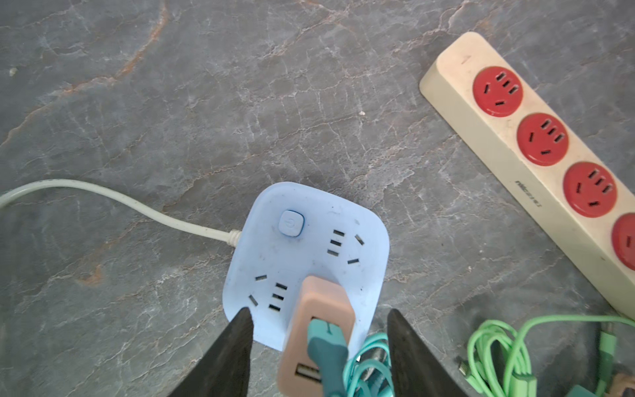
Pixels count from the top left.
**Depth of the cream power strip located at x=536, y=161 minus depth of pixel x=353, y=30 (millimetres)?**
-43

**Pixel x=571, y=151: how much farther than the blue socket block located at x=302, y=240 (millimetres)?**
27

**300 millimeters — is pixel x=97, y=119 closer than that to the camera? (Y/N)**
Y.

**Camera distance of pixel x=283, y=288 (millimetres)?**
125

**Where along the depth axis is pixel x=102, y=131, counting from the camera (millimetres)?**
180

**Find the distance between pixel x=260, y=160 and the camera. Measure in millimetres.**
180

